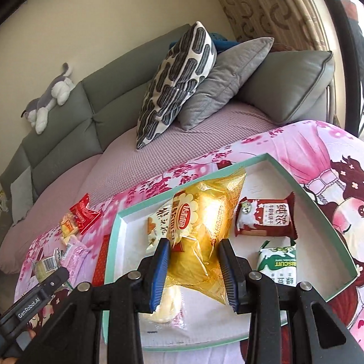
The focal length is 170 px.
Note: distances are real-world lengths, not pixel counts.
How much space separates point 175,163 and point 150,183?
0.08m

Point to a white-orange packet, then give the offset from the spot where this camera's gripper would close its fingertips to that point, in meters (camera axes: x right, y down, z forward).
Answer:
(157,224), offset (-0.046, 0.015, 0.128)

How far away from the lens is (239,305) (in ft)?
0.19

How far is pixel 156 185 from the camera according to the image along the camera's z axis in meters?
0.36

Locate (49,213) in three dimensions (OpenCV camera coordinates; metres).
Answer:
(-0.633, 0.130, 0.625)

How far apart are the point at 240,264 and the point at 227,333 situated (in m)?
0.12

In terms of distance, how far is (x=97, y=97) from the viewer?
904mm

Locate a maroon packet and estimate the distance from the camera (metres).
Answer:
(266,220), 0.177 metres

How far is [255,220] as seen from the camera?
183 millimetres

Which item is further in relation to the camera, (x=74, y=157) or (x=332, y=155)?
(x=74, y=157)

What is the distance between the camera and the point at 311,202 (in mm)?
164

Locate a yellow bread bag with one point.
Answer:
(206,232)

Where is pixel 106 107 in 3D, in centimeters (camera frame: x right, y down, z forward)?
(-45.4, -45.6, 89.7)

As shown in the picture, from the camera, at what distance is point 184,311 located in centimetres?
15.7

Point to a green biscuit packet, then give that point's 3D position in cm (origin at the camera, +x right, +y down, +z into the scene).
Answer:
[277, 263], at (9.2, 7.7, 13.4)

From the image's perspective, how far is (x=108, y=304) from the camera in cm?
5.9

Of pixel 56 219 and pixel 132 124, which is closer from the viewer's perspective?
pixel 56 219

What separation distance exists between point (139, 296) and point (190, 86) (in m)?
0.47

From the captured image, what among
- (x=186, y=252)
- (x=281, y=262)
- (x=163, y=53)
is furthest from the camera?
(x=163, y=53)

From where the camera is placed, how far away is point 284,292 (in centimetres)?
5.9

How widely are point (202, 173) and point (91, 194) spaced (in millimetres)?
383

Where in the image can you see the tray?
(316, 245)

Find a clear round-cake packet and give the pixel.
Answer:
(166, 307)
